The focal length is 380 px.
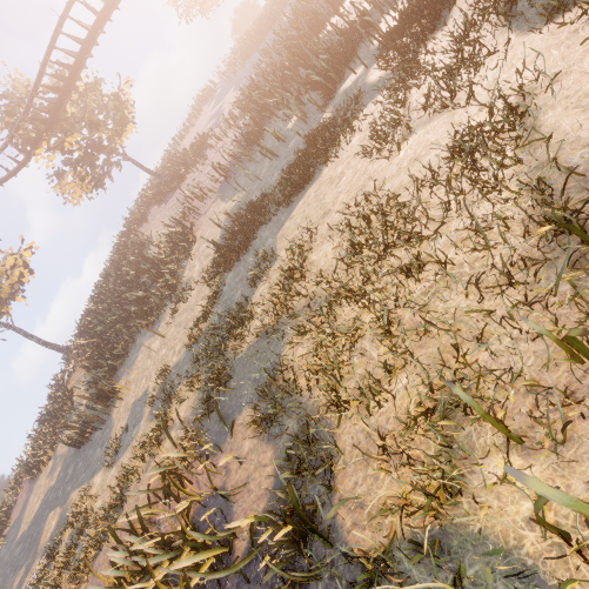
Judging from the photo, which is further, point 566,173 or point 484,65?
point 484,65

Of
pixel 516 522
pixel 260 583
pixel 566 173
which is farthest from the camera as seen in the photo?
pixel 260 583

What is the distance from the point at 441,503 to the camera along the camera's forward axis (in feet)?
10.5

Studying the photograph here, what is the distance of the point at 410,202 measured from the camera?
6.10 meters

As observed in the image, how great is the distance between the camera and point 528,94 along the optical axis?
514 cm

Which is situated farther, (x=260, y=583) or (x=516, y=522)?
(x=260, y=583)

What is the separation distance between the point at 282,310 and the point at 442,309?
3817 millimetres

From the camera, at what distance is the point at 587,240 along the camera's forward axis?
3.09 metres

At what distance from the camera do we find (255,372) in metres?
7.58

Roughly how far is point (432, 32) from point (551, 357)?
8612 mm

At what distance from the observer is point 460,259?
4651mm

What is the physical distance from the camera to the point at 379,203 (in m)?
6.41

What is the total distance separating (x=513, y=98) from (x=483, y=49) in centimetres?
199

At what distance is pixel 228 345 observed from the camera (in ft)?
30.2

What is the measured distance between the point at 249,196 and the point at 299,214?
5.26 m

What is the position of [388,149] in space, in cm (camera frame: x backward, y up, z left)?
(-734, 282, -182)

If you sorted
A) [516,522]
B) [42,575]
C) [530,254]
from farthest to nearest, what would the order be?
[42,575], [530,254], [516,522]

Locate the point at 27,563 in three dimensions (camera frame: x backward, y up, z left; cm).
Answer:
(-1431, -1033, 1028)

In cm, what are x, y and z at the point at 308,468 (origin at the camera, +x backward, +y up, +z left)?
(-463, -212, -16)

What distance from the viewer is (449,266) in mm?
4739

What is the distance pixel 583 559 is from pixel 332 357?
138 inches

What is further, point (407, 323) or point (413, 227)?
point (413, 227)

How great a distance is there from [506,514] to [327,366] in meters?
2.84
